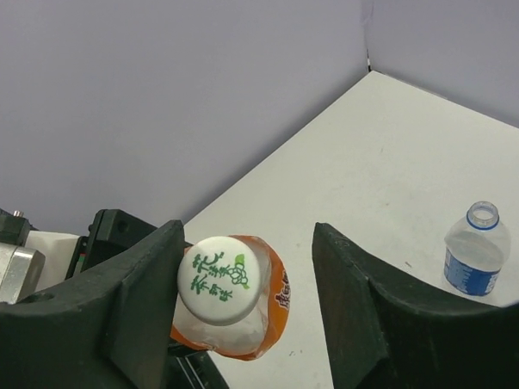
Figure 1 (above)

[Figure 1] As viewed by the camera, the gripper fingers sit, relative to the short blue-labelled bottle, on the left.
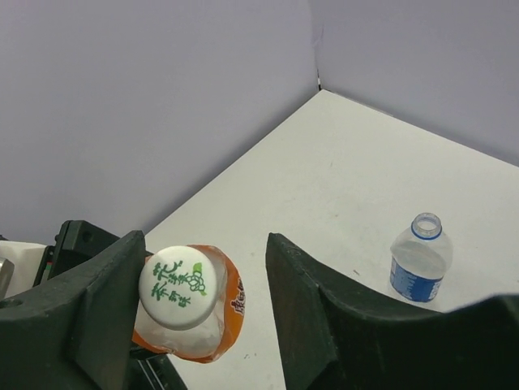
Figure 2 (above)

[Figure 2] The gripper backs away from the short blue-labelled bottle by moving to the left.
